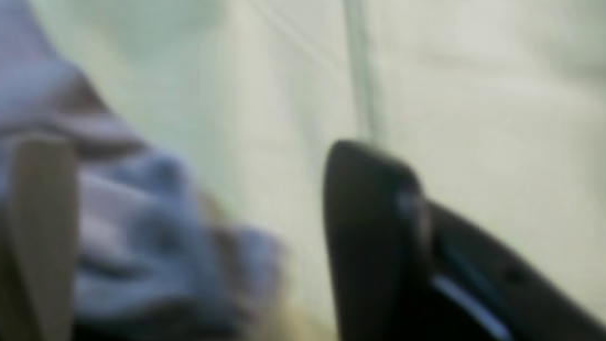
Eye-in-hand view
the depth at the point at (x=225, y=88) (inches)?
It's 8.7 inches away.
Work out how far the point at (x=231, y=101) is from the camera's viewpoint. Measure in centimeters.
21.8 centimeters.
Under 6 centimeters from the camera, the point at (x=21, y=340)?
no
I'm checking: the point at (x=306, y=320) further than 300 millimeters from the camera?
no
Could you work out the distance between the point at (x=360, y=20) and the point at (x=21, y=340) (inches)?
The distance is about 7.8 inches.
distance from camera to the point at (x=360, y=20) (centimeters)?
Close to 25.1 centimeters.
